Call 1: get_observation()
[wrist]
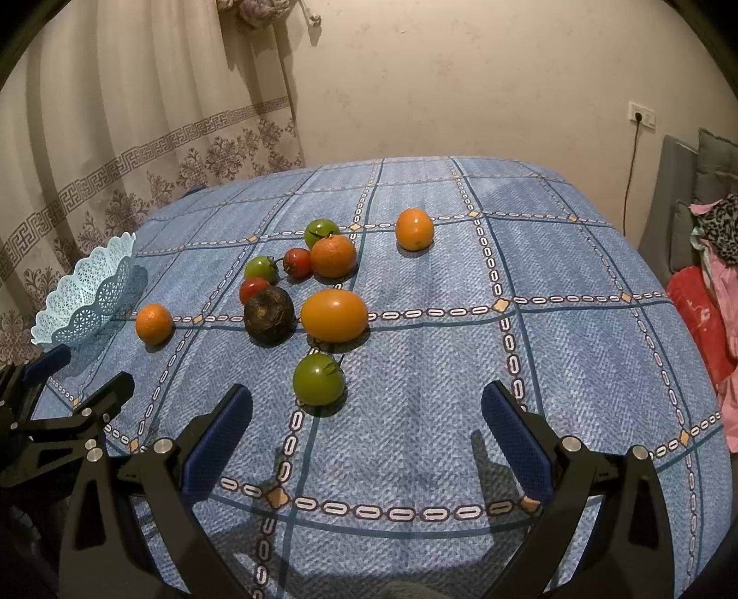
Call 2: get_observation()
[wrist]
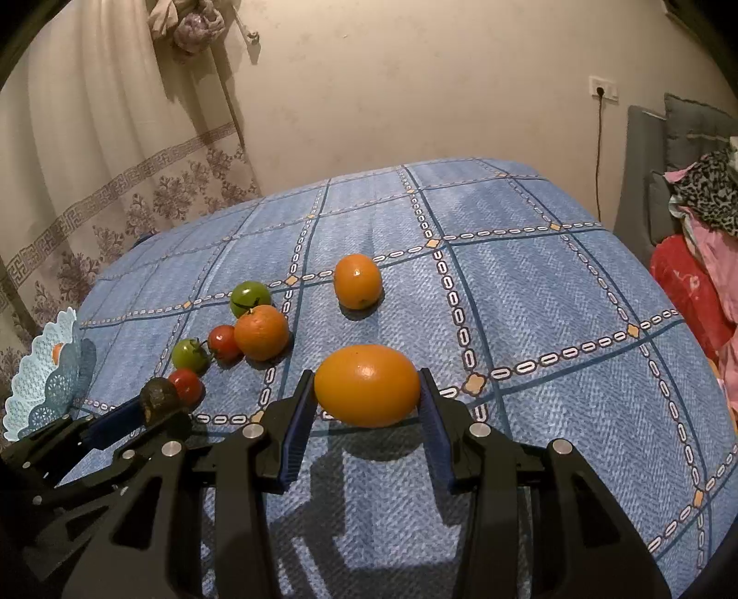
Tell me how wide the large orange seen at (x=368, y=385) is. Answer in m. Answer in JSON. {"value_m": 0.042}
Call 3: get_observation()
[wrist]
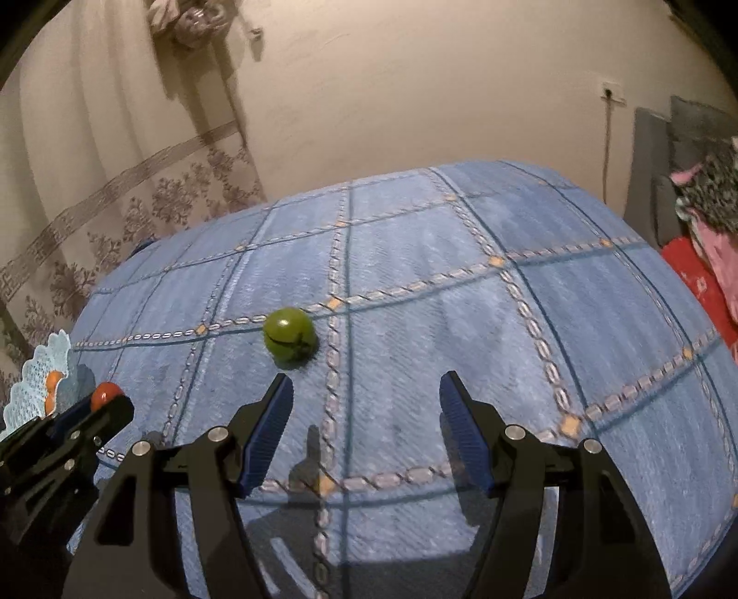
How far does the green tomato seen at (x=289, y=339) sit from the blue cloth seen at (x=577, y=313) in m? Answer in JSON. {"value_m": 0.183}
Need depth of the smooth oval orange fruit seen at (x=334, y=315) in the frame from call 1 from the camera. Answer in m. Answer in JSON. {"value_m": 0.172}
